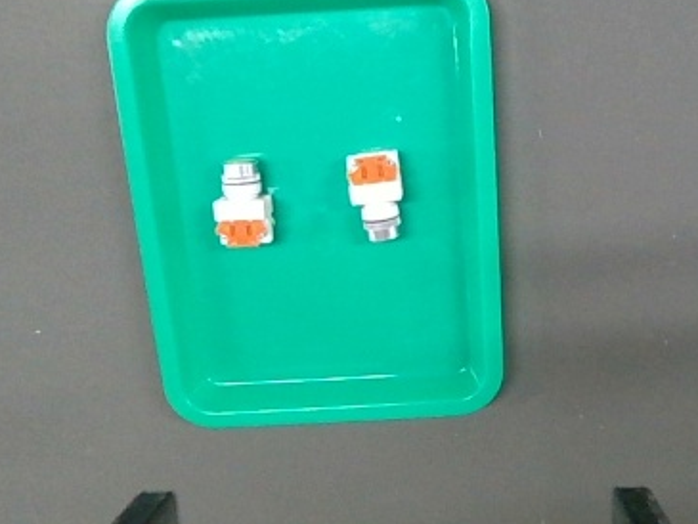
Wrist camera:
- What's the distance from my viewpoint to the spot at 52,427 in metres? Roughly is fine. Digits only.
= 0.65
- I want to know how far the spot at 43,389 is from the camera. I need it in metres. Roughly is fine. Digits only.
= 0.64
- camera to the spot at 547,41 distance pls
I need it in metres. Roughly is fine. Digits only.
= 0.52
